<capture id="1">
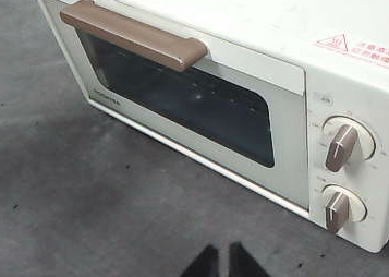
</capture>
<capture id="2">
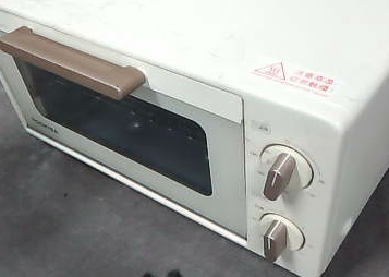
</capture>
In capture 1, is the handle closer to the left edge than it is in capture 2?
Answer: no
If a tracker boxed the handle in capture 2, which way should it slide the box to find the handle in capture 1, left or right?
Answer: right
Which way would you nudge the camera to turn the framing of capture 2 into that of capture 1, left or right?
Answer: left
